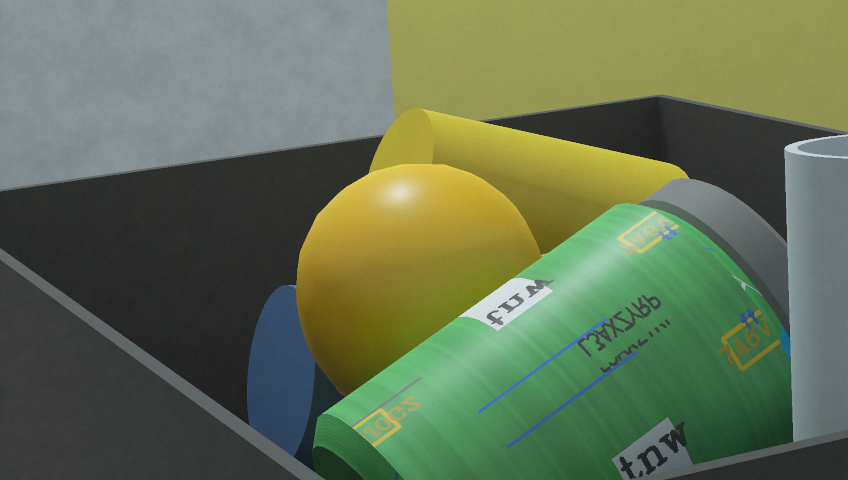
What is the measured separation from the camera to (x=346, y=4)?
316.3 cm

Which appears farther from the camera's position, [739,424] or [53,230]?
[53,230]

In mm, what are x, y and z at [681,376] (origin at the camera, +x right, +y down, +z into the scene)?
(65, 34, 527)

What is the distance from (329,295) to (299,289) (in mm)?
22

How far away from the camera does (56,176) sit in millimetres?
3249

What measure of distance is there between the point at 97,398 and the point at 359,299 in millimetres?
92

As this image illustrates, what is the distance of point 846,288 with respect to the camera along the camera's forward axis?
47.8 centimetres

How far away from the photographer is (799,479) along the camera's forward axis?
40.6 centimetres

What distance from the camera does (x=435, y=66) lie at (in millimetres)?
1745

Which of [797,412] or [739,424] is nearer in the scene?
[797,412]

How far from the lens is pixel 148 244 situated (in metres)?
0.76

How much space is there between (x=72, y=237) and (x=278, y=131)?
97.33 inches

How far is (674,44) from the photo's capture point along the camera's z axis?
1722 mm

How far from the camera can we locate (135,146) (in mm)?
3231

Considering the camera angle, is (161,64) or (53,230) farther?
(161,64)

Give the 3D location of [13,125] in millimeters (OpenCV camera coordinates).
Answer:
(-636, -177, 3236)

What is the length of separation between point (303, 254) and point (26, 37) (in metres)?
2.66
